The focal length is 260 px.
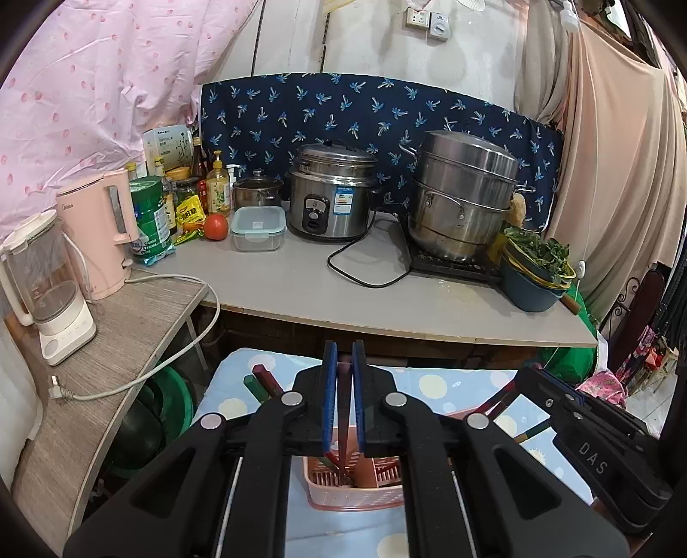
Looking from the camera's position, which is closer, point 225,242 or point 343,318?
point 343,318

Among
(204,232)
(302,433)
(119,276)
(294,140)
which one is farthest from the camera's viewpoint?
(294,140)

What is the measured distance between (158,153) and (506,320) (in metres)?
1.157

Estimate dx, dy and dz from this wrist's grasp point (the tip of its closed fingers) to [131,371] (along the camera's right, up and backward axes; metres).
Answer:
(-0.319, -0.105, -0.151)

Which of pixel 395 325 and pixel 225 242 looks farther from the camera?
pixel 225 242

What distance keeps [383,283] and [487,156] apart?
15.55 inches

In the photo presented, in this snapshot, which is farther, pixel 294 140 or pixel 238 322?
pixel 294 140

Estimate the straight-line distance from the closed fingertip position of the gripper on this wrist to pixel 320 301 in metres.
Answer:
0.409

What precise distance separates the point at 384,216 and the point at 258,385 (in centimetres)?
95.6

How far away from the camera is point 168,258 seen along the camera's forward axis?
592 millimetres

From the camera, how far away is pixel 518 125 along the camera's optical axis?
0.722 m

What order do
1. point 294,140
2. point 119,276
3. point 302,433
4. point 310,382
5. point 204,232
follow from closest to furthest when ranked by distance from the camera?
point 302,433, point 310,382, point 119,276, point 204,232, point 294,140

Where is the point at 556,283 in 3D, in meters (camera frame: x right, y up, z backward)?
(0.506, -0.012, -0.481)

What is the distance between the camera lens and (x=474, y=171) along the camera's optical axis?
0.517 meters

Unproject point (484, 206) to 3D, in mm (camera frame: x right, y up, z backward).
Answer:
(336, 172, -551)

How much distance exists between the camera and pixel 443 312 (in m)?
0.557

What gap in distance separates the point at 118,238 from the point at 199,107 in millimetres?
722

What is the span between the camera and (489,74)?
0.717 metres

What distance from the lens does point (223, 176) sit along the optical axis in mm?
774

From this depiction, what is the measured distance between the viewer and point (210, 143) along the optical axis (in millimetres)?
867

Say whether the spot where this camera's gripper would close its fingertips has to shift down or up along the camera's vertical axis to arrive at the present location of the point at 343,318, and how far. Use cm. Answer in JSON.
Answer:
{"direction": "down", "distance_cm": 4.1}

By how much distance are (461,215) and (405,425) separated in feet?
1.976

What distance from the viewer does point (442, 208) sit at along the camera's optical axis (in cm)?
59.4

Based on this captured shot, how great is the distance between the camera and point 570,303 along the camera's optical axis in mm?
630

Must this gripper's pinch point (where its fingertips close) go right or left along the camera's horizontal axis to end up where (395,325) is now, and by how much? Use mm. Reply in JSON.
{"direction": "right", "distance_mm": 100}

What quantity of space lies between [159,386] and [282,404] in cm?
61.6

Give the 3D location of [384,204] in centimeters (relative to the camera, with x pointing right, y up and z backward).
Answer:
(15.9, 29.3, -101.5)
